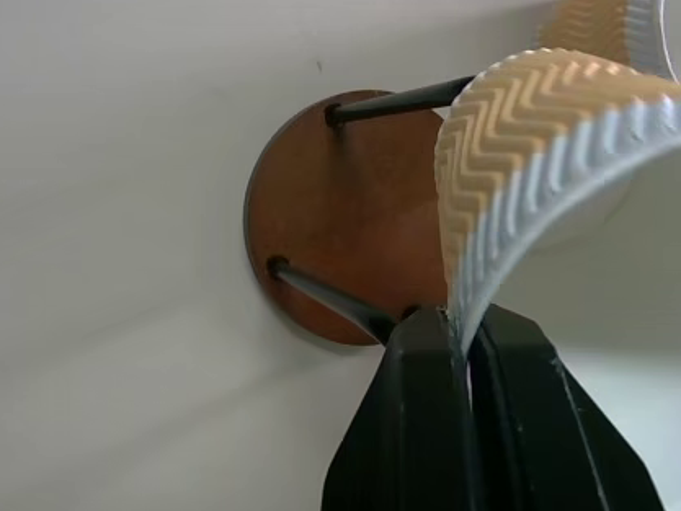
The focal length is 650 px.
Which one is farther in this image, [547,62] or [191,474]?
[191,474]

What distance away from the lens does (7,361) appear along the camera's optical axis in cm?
23.0

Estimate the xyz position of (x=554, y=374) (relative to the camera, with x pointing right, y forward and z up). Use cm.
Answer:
(2.4, 6.9, -1.3)

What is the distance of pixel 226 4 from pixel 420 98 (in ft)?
0.34

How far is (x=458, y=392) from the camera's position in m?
0.07

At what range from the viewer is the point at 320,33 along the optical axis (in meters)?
0.26

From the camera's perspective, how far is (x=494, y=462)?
67 mm

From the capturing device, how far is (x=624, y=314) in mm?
131

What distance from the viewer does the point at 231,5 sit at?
247 millimetres

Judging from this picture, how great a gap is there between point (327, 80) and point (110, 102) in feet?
0.28

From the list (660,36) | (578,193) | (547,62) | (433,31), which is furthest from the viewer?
(433,31)

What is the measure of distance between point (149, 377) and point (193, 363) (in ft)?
0.06

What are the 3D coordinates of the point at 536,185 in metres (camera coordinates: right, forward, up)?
(0.025, 0.081, 0.009)

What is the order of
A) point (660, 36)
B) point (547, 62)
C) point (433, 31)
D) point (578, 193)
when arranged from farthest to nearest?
point (433, 31) → point (660, 36) → point (547, 62) → point (578, 193)

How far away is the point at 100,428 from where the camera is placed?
0.24m

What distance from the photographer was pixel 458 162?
4.28 inches

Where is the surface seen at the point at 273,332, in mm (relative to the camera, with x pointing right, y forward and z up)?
(-27, 265, -31)

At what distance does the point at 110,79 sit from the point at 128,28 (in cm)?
1.9

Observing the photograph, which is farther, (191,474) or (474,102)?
(191,474)

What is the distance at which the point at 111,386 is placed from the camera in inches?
9.57

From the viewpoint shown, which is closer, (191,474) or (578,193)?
(578,193)

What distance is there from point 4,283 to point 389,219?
146 millimetres

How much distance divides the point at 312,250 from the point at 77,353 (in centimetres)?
9.5
